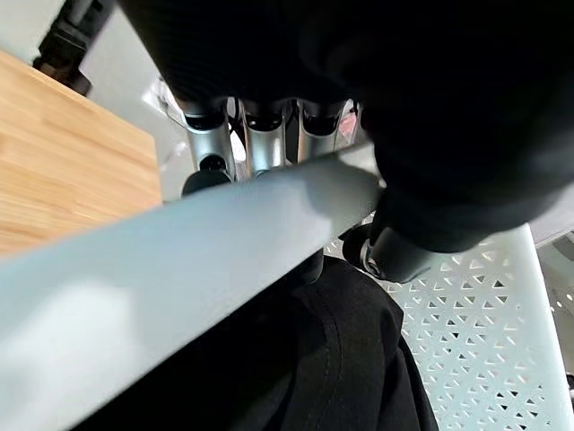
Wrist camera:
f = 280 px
Pixel column 489, row 226: less than 5 centimeters from camera? Return a boolean. false
Pixel column 351, row 349: less than 4 centimeters from camera? Return a boolean. false
Pixel column 314, row 258: less than 4.7 centimeters from camera? Return a boolean. false
Pixel column 323, row 154: less than 3.9 centimeters from camera? Return a boolean. false
Pixel column 544, row 404: less than 35 centimeters from camera? Return a boolean. true
Pixel column 65, row 168: less than 70 centimeters from camera? Return a boolean. true
